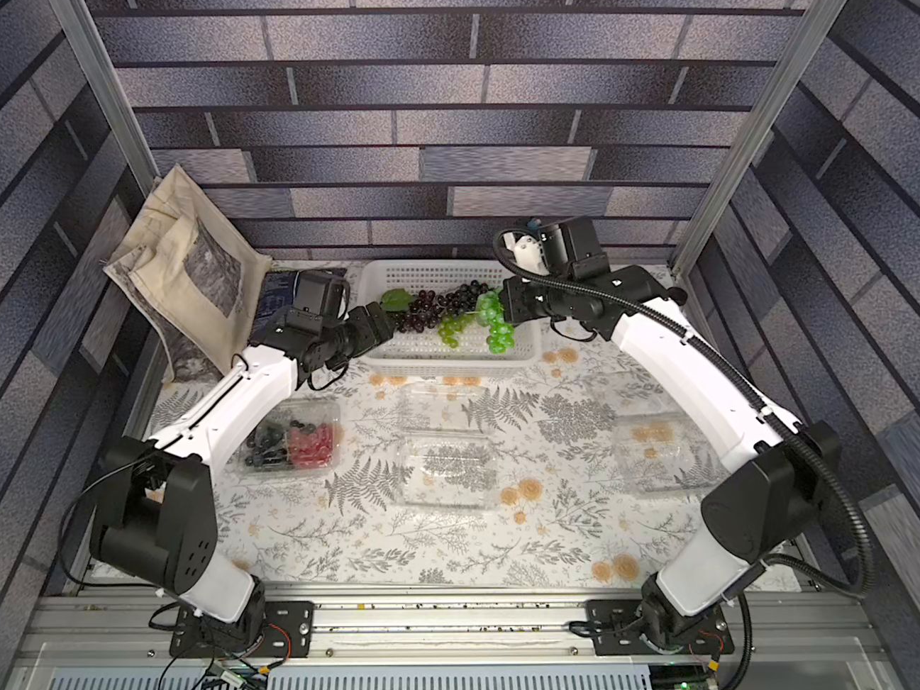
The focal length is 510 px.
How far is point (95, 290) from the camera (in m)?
0.911
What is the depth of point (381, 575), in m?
0.807
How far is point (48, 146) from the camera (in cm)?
79.1
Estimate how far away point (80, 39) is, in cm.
84.1
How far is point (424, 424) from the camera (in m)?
0.972
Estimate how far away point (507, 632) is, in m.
0.770
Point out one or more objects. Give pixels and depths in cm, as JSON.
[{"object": "dark blue grape bunch", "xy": [267, 443], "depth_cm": 87.9}, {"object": "red grape bunch", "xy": [313, 449], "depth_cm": 86.7}, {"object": "clear plastic clamshell container", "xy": [296, 435], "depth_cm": 88.8}, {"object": "aluminium rail base", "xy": [528, 659], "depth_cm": 74.9}, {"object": "blue snack bag", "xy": [277, 291], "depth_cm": 112.0}, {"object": "circuit board left wires", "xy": [247, 673], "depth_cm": 72.9}]
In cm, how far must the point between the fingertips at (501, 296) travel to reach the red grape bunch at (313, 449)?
40.6
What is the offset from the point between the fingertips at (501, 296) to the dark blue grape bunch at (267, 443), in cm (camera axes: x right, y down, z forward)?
-39.3, 25.1, 4.2
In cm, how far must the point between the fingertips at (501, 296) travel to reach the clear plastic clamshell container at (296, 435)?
42.4
